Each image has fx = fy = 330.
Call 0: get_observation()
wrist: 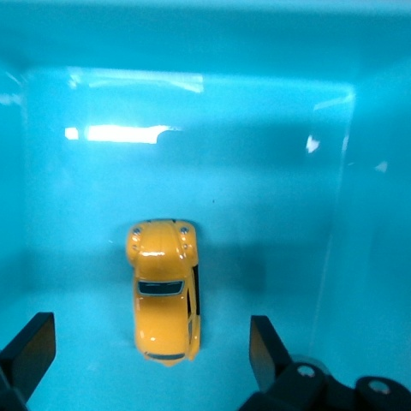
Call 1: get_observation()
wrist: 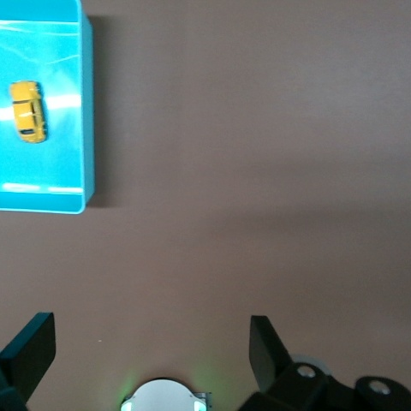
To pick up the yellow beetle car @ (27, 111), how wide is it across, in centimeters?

approximately 4.6 cm

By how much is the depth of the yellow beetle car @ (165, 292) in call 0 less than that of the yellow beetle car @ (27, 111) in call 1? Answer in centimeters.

36.0 cm

